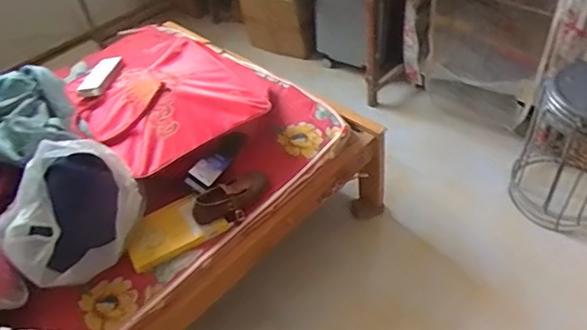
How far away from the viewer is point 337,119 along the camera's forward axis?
153.0cm

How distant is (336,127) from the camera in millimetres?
1500

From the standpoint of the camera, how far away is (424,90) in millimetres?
2103

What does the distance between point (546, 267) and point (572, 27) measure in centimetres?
77.1

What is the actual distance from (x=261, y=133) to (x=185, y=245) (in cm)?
40.5

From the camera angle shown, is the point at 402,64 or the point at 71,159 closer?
the point at 71,159

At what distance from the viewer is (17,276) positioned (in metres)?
1.073

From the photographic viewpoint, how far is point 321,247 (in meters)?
1.620

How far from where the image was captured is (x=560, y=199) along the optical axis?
5.186 feet

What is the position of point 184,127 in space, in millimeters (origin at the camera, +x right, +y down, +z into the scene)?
(-297, -101, 1353)

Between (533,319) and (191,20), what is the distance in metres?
2.056

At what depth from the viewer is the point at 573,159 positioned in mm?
1646

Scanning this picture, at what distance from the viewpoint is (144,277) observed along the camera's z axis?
1163mm

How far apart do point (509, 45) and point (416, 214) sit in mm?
693

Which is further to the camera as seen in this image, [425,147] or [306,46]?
[306,46]

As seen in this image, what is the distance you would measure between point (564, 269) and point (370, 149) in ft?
2.476

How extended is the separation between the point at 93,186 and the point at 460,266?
1188mm

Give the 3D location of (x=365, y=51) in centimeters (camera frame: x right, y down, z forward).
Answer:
(32.8, -51.4, 220.9)

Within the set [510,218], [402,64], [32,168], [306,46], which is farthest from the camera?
[306,46]

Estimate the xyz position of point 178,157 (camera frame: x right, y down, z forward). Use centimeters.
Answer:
(-30.2, -1.9, 130.7)

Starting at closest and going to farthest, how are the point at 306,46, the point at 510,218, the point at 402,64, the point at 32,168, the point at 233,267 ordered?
1. the point at 32,168
2. the point at 233,267
3. the point at 510,218
4. the point at 402,64
5. the point at 306,46

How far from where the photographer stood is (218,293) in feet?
4.013

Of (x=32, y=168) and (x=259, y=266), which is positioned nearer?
(x=32, y=168)
